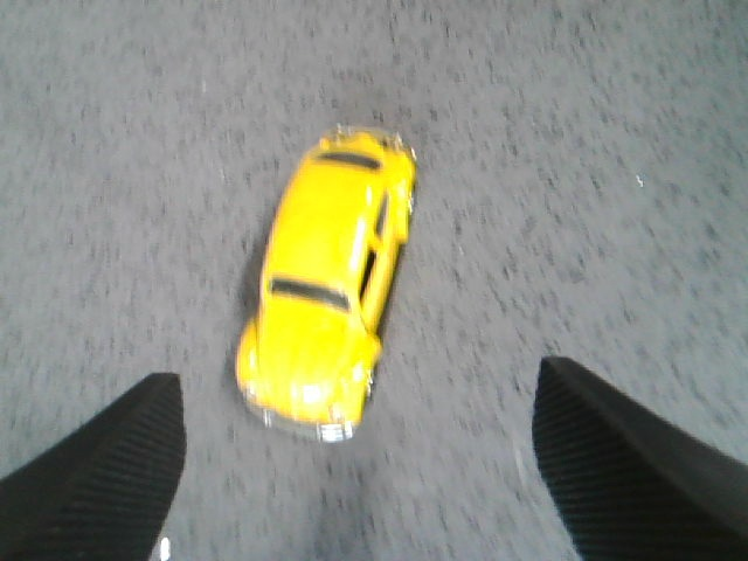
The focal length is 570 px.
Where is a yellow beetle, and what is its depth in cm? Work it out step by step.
Location: (310, 347)
Edges: (264, 263), (386, 294)
Size in pixels = √((386 - 264)² + (294 - 263)²) = 126 px
True size ≈ 4.4 cm
Depth = focal length × true size / size in pixels = 570 × 4.4 / 126 = 19.9 cm
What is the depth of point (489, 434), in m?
0.203
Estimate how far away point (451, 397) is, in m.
0.210
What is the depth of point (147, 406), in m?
0.090
